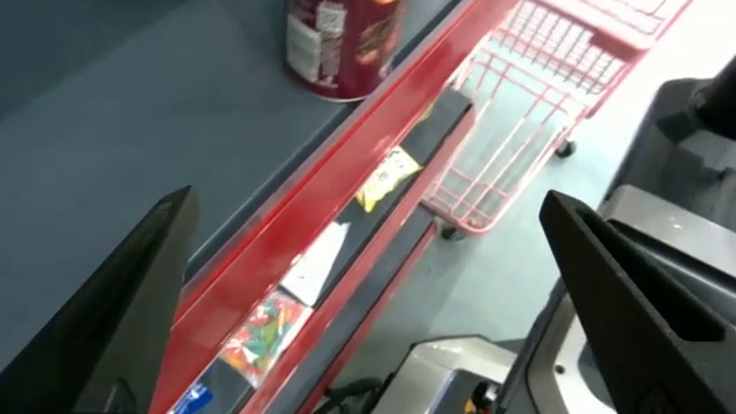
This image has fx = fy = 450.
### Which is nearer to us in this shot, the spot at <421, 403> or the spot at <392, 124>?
The spot at <392, 124>

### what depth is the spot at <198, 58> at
~273 mm

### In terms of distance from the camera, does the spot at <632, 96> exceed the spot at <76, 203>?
Yes

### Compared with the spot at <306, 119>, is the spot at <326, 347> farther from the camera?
Yes

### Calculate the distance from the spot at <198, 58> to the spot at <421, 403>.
~829 mm

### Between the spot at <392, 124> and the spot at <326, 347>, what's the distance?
~806 mm

